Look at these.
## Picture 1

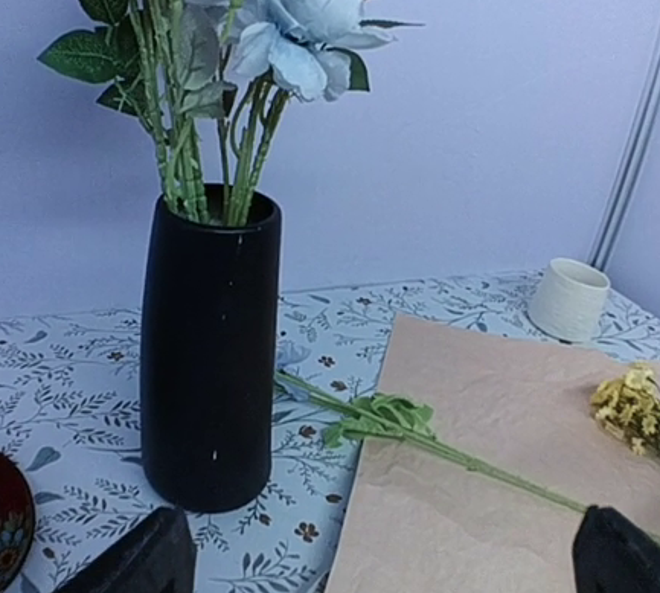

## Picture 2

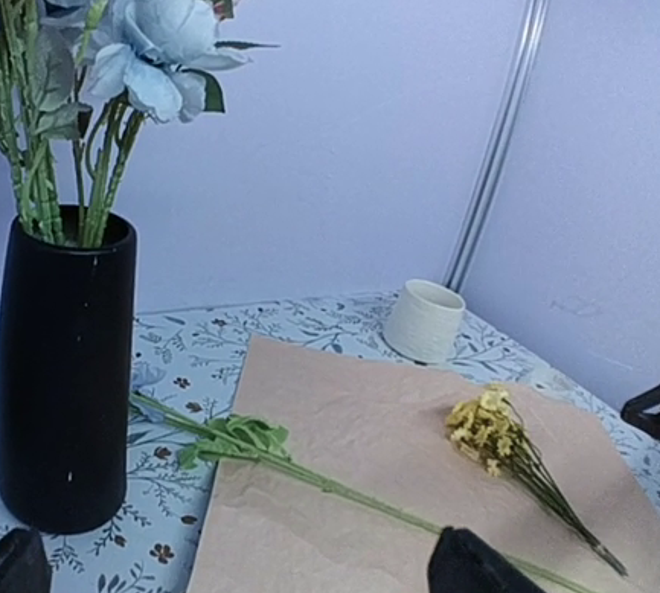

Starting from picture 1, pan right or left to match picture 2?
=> right
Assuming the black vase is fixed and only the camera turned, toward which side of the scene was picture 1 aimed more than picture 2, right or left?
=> left
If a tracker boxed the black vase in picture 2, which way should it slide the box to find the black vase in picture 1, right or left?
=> right
